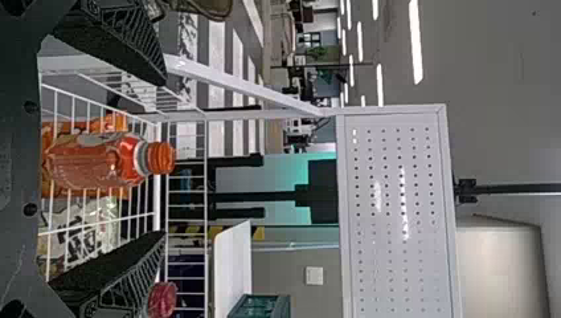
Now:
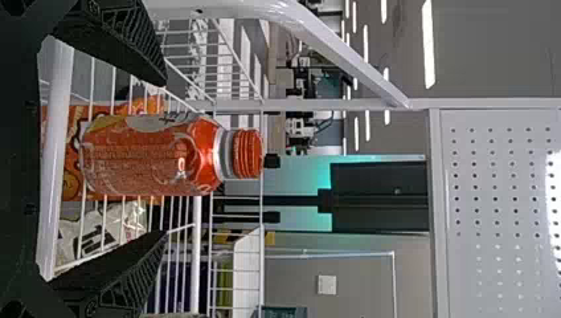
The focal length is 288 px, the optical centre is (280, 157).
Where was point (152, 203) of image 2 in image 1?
[121, 197]
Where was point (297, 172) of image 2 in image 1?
[283, 170]
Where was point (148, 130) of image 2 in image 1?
[90, 145]
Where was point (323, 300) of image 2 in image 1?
[311, 289]
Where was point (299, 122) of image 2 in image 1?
[297, 120]
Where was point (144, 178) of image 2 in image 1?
[89, 176]
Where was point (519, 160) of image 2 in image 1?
[405, 156]
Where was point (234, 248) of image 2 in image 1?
[215, 242]
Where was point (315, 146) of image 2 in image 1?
[314, 143]
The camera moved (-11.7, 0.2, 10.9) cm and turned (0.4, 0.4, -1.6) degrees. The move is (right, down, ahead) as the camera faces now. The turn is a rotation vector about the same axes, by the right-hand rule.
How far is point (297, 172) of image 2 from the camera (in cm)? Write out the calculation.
Match in image 1: (283, 170)
Lens distortion: small
With the camera's turn undone = (283, 170) rotated by (-0.4, -0.4, 1.6) degrees = (281, 172)
Shift in x = 281 − 297 = -16 px
Pixels from centre = 281 − 280 = 1 px
Depth = (focal length × move right − pixels from centre × move ahead) / shift = (288 × (-11.7) − 1 × 10.9) / (-16) = (-3369.6 − 10.9) / (-16) = -3380.5 / (-16) = 211.3 cm
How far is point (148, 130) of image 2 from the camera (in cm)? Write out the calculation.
Match in image 1: (90, 145)
Lens distortion: small
With the camera's turn undone = (90, 145) rotated by (-0.4, -0.4, 1.6) degrees = (88, 142)
Shift in x = 88 − 148 = -60 px
Pixels from centre = 88 − 280 = -192 px
Depth = (focal length × move right − pixels from centre × move ahead) / shift = (288 × (-11.7) − (-192) × 10.9) / (-60) = (-3369.6 − (-2092.8)) / (-60) = -1276.8 / (-60) = 21.3 cm
